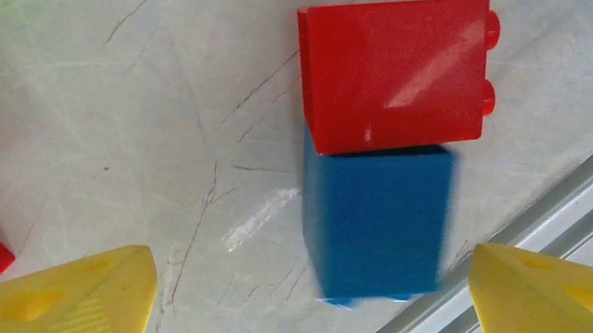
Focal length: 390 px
which way does the red brick at (393, 74) move in the image to get to the blue brick at (378, 221), up or down?
Answer: Down.
Which side of the blue brick at (378, 221) are the jaws on in the picture, left or right?
Answer: Left.
which direction does the red brick at (393, 74) have to move sideways to be centered in the pic?
Answer: Left.
